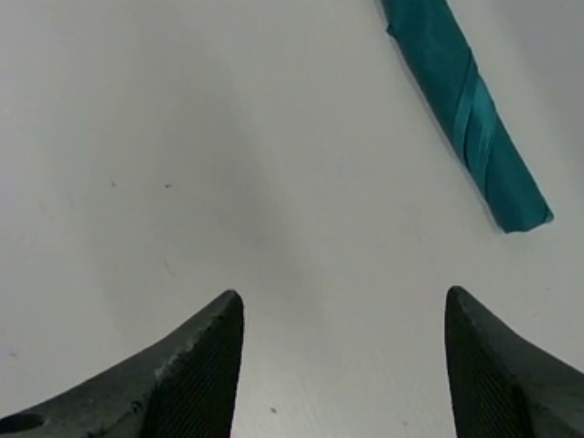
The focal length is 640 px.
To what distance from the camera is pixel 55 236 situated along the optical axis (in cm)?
33.6

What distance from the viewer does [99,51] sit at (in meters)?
0.365

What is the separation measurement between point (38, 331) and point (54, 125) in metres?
0.108

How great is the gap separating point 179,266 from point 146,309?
28mm

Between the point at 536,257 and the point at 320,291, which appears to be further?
the point at 536,257

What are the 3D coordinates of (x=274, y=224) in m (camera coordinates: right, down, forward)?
(-0.009, 0.003, 0.379)

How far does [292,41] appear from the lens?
40.9 cm

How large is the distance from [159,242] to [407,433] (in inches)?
7.29

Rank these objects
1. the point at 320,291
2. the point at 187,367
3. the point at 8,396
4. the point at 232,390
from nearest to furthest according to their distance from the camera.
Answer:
the point at 187,367 < the point at 232,390 < the point at 8,396 < the point at 320,291

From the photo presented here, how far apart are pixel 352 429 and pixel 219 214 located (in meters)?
0.146

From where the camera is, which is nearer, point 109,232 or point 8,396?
point 8,396

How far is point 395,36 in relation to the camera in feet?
1.434

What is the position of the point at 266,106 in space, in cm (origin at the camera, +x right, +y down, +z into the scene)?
(-1.5, -6.9, 39.4)

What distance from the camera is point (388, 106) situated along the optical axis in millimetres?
424

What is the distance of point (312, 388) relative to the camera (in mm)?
365

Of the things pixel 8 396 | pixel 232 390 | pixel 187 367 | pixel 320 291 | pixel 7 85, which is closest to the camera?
pixel 187 367

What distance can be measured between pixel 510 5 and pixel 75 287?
1.240 ft

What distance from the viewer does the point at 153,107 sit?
1.211 ft

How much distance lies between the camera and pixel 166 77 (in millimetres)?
376

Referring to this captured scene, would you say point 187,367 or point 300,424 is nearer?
point 187,367

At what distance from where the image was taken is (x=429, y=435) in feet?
1.258

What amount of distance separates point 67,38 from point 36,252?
121 mm

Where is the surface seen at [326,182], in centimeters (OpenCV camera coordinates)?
(2.2, -2.3, 39.6)
